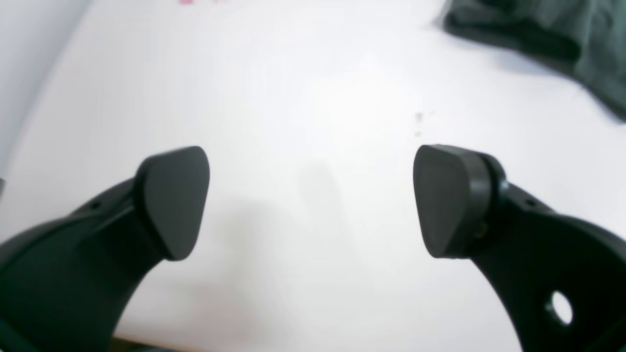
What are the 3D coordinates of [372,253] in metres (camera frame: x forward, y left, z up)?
(0.191, -0.039, -0.053)

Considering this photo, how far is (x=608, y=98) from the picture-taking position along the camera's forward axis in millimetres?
211

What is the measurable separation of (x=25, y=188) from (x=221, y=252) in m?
0.225

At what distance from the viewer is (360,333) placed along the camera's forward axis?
0.568 ft

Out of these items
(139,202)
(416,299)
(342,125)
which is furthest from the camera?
(342,125)

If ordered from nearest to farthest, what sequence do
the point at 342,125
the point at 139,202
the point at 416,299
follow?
1. the point at 139,202
2. the point at 416,299
3. the point at 342,125

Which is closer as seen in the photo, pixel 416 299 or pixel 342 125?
pixel 416 299

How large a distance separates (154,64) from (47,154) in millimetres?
143

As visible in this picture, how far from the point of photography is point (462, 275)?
17.3 centimetres

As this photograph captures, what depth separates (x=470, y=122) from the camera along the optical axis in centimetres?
22.4

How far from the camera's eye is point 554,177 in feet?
0.641

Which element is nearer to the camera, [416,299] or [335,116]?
[416,299]

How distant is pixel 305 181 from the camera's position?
0.746ft

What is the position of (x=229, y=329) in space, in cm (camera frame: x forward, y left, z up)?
(19.1, 6.4, -10.9)

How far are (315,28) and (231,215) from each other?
21.0 centimetres

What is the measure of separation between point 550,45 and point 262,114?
0.275 meters

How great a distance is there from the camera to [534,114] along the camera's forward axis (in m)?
0.217

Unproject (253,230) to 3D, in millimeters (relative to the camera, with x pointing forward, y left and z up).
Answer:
(215, 52, -42)

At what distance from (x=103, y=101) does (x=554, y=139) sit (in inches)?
16.74

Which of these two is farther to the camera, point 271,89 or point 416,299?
point 271,89

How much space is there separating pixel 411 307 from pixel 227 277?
134mm

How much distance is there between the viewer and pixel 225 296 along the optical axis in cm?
19.9

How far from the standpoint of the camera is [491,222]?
6.8 centimetres
